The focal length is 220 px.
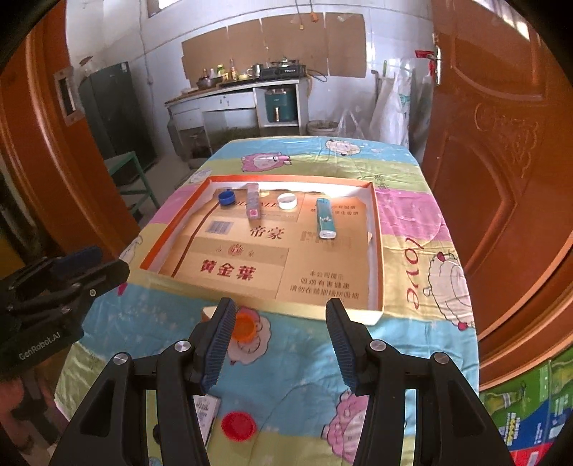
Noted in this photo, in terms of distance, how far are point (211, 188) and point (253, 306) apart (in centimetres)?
27.2

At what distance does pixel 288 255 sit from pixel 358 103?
194.4cm

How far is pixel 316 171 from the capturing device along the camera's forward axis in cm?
41.8

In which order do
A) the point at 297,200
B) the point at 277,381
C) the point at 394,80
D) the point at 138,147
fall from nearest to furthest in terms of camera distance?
the point at 277,381
the point at 297,200
the point at 394,80
the point at 138,147

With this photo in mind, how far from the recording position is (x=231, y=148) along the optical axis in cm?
58.0

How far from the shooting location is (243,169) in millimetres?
466

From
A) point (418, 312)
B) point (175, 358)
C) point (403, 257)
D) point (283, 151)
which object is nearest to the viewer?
point (175, 358)

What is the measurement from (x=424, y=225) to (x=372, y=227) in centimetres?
10.1

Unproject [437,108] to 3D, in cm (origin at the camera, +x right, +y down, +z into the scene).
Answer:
(64.5, -57.1, 61.8)

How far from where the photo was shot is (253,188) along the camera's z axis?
365 millimetres

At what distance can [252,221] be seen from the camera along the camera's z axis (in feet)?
1.071

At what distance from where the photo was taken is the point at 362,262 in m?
0.260

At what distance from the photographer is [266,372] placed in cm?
18.6

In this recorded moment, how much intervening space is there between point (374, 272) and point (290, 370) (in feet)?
0.473

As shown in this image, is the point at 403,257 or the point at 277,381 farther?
the point at 403,257

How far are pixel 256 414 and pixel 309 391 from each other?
5.3 cm

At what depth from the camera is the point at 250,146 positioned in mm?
568

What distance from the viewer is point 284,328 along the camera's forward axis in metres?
0.217

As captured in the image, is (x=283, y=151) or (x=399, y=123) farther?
(x=399, y=123)

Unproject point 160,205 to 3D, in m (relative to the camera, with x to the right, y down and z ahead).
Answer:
(-1.023, -0.338, 1.639)

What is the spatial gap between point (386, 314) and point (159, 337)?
0.259 m

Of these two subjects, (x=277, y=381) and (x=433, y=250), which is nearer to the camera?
(x=277, y=381)

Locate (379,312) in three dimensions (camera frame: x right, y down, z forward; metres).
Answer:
(0.088, 0.061, 0.182)
